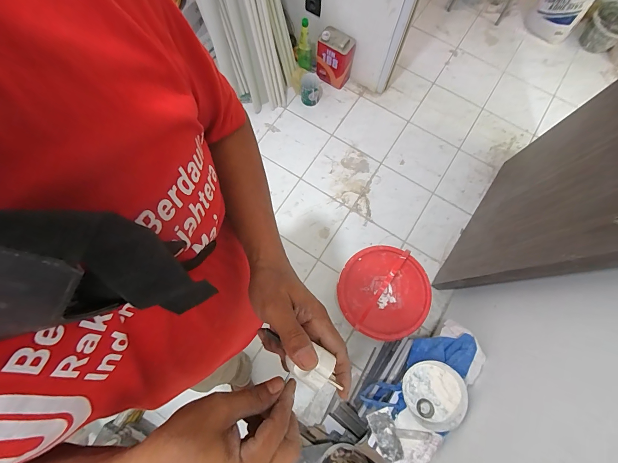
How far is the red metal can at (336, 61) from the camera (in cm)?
154.9
